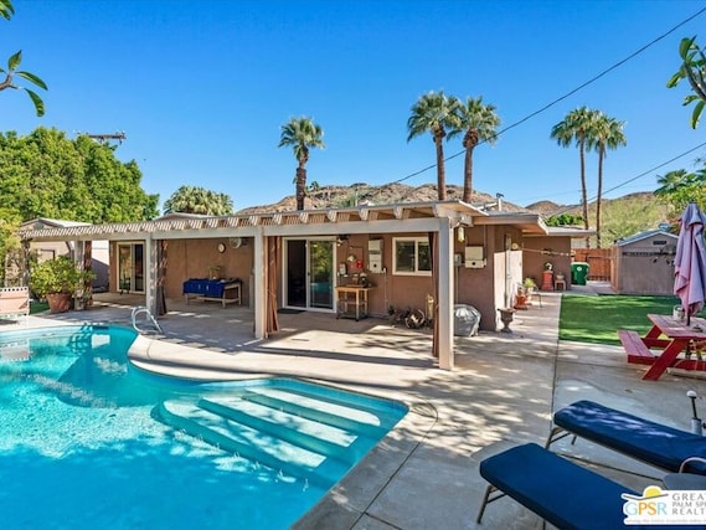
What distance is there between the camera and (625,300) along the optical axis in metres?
14.9

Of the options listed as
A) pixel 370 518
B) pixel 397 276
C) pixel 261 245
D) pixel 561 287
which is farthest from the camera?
pixel 561 287

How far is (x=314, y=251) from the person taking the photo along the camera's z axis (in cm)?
1231

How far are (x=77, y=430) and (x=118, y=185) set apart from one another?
2831 centimetres

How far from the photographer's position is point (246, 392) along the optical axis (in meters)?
6.13

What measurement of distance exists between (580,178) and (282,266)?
2739cm

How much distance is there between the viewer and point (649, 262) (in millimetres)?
16804

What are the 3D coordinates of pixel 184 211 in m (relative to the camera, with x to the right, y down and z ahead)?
(-13.54, -4.28, 30.87)

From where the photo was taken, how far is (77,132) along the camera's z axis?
2676 centimetres

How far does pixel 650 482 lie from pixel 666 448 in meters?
0.62

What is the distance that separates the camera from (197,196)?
31.7m

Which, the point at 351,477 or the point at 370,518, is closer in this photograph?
the point at 370,518

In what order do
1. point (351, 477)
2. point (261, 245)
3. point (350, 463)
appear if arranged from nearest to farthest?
point (351, 477)
point (350, 463)
point (261, 245)

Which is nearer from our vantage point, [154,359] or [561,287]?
[154,359]

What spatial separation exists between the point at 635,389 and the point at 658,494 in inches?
150

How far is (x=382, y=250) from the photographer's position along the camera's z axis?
10992mm

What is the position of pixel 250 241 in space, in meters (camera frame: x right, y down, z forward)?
(-3.75, -0.86, 14.06)

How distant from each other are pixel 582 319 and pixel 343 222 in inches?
313

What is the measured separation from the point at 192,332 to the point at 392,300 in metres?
5.29

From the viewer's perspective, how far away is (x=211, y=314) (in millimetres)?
12038

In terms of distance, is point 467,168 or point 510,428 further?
point 467,168

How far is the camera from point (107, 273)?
18.3 m

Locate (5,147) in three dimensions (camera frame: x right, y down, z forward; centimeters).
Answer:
(-2006, -680, 2185)
